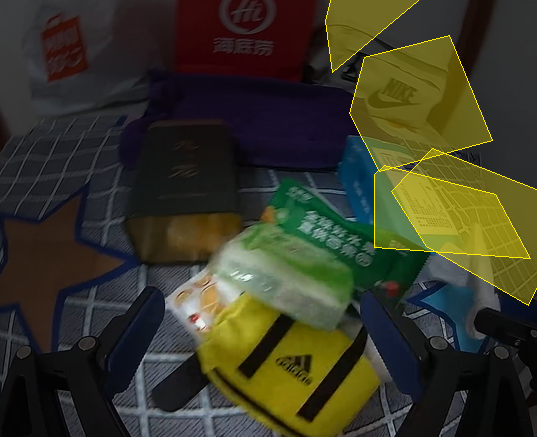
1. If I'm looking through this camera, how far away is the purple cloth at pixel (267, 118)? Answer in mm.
362
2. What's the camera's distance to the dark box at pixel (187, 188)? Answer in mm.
161
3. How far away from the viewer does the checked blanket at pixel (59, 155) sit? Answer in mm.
243
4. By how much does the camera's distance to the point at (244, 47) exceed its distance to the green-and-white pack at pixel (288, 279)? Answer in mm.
225
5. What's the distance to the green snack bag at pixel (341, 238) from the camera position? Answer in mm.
174
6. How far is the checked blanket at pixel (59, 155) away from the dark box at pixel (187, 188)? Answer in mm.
244
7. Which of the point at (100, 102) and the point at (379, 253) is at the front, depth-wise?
point at (379, 253)
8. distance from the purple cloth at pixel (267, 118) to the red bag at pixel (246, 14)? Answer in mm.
183
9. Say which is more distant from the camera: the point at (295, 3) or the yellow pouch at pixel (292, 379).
point at (295, 3)
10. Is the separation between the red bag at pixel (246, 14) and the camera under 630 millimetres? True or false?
true
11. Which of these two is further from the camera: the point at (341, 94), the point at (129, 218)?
point at (341, 94)
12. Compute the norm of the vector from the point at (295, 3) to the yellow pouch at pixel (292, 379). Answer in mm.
474
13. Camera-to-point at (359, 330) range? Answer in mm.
145
